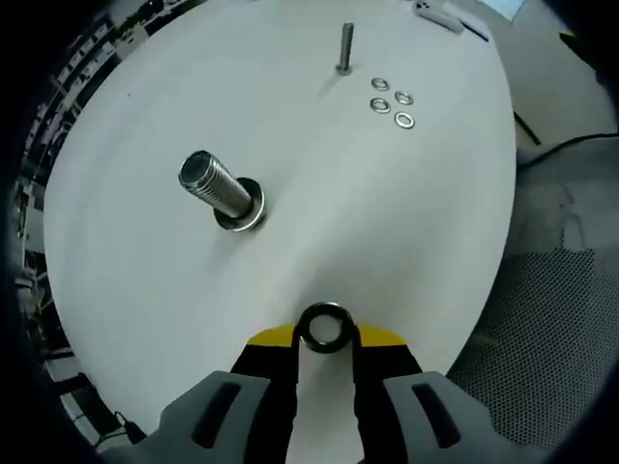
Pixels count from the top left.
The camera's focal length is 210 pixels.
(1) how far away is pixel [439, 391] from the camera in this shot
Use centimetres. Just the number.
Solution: 4.5
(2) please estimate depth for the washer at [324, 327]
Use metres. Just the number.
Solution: 0.126
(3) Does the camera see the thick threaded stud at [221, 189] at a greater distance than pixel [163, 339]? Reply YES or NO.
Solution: NO.
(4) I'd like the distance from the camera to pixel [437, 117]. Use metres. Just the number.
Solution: 0.156
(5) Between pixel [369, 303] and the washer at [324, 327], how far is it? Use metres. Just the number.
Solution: 0.034
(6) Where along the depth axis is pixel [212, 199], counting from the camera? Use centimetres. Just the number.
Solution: 9.1
